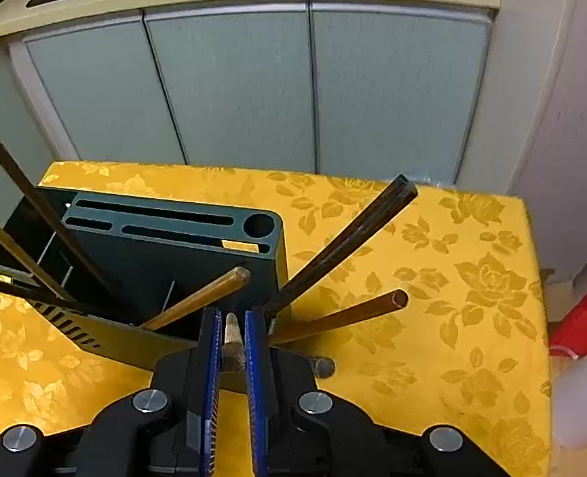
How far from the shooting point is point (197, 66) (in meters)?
0.880

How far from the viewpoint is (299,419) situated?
0.265 ft

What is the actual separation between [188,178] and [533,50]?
0.586 metres

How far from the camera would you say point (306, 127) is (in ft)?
3.263

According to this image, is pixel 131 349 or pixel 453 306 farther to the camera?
pixel 453 306

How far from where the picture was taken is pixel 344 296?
1.330 feet

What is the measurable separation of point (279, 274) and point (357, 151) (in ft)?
2.712

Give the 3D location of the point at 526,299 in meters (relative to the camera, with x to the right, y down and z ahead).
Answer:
(0.246, 0.065, 0.388)

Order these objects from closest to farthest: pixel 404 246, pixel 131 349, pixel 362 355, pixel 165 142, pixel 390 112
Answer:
pixel 131 349 < pixel 362 355 < pixel 404 246 < pixel 390 112 < pixel 165 142

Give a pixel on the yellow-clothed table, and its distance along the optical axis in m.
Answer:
(440,264), 0.421 m

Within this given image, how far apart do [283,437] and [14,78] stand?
1216 millimetres

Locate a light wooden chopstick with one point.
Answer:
[232,328]

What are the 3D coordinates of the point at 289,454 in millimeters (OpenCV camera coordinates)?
(0, 42, 74)

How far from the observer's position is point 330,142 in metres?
1.023

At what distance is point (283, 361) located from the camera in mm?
101

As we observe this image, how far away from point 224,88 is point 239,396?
0.764 metres

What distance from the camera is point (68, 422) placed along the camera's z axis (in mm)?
327

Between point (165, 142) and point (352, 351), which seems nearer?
point (352, 351)

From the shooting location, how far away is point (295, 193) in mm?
489

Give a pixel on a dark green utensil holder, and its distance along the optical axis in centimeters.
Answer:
(169,250), 25.4 centimeters
